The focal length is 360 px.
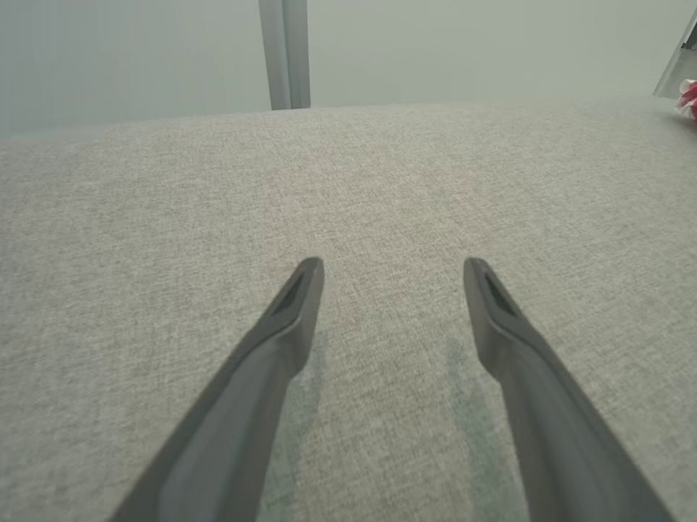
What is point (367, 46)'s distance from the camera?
1.935 ft

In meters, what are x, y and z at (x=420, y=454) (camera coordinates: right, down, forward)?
(0.020, 0.054, 0.097)

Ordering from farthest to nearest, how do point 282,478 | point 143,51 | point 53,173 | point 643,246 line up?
point 143,51, point 53,173, point 643,246, point 282,478

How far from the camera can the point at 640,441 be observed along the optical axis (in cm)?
9.9

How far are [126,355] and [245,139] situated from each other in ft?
0.530

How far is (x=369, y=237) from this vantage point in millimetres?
160

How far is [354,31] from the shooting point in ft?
1.868

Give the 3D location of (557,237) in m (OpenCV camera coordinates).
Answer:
(0.102, -0.012, 0.163)

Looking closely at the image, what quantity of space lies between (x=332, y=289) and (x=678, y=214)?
0.681 feet

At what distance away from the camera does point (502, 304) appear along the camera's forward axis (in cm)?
8.5

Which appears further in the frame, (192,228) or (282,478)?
(192,228)

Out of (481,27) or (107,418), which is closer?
(107,418)

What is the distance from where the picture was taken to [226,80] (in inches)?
21.74

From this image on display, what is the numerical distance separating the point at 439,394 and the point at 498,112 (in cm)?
28.6

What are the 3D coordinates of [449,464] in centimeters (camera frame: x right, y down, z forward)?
(2.8, 5.6, 9.5)

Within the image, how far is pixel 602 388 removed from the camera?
11.0cm

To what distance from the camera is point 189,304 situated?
0.131 metres

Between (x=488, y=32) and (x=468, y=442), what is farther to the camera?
(x=488, y=32)

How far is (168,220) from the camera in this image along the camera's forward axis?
166mm

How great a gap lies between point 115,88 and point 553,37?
810mm

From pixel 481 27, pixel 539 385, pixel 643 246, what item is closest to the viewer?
pixel 539 385

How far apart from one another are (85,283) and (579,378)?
0.180 m

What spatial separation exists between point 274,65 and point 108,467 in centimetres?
59.8
